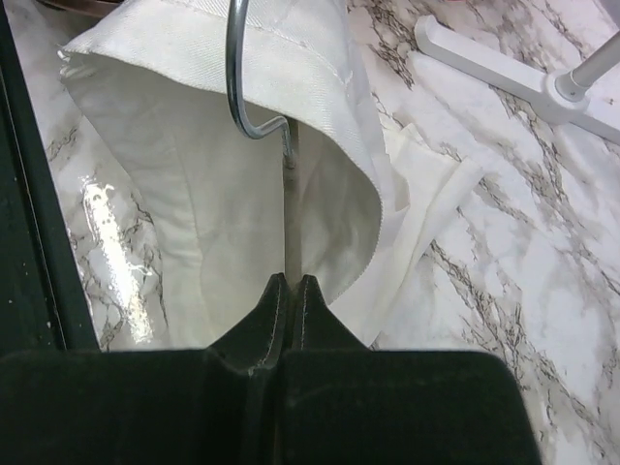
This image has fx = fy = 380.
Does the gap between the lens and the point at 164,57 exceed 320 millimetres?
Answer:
No.
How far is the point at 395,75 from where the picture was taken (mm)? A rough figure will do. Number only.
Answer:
433
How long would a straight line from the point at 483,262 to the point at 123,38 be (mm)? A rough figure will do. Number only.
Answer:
352
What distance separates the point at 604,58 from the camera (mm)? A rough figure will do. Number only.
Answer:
377
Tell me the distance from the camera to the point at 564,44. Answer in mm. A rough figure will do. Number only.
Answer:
488
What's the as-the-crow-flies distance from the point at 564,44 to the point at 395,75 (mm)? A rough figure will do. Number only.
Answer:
247
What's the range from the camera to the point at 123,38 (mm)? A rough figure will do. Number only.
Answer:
139
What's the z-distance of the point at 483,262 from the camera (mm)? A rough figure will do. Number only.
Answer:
376
